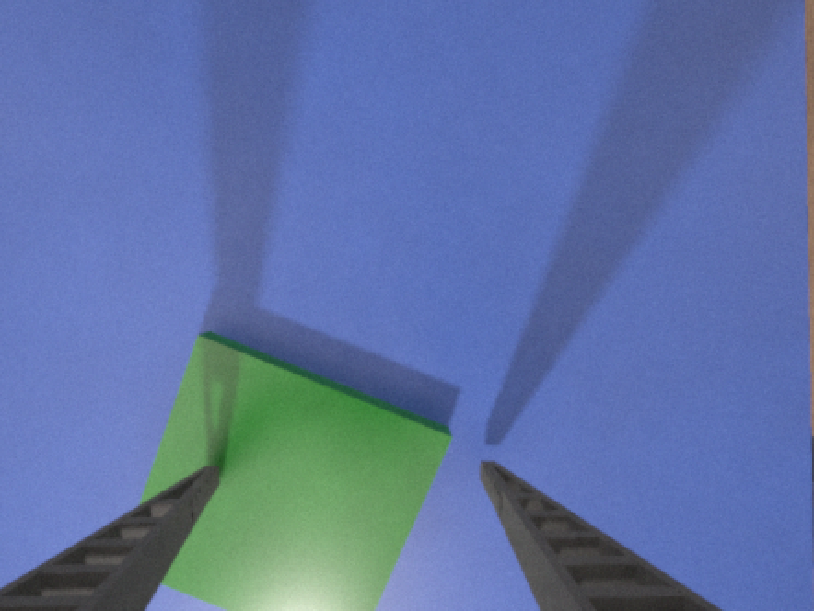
Q1. how far sideways is the spot at pixel column 151, row 175 from the tool tip
Give it in cm. A rough figure will do.
A1. I need to move sideways to line up with the spot at pixel column 151, row 175, and the move is 7 cm left.

Q2. Across and up/down, how far is the tile from where the TCP is pointing? Give it in cm. A rough figure will do.
A2. Relative to where the gripper currently aims, the tile lies 2 cm left and 1 cm down.

Q3. The gripper needs to line up with the spot at pixel column 555, row 172; what side-to-side move does that take? Give it in cm. A rough figure will do.
A3. The lateral move that lines the hand up with the spot at pixel column 555, row 172 is 6 cm right.

Q4. To aim at the spot at pixel column 356, row 264, where should the TCP go, across and up or down? Give it in cm. A rough figure will do.
A4. Aligning the claw with the spot at pixel column 356, row 264 in the gripper's own frame takes 0 cm right and 7 cm up.

